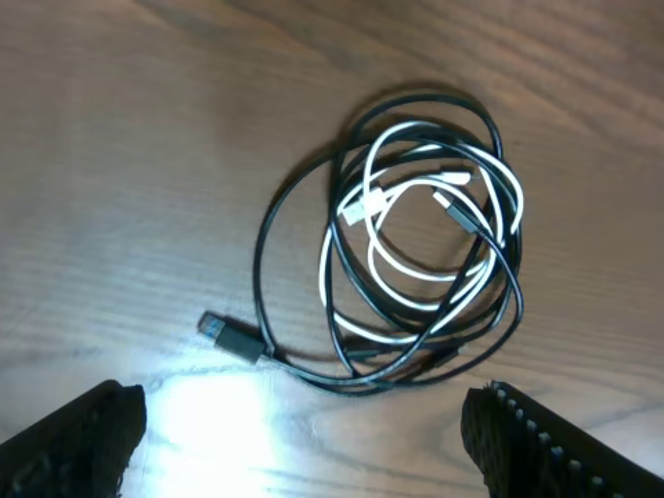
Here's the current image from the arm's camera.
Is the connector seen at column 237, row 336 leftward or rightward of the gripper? Left.
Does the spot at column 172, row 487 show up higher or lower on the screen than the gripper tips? Lower.
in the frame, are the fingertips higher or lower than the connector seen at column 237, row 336 Lower.
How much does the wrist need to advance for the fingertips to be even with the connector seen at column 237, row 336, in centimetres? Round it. Approximately 15 centimetres.
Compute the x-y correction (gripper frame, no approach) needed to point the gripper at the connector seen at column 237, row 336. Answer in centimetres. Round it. Left by 4 centimetres; down by 9 centimetres.
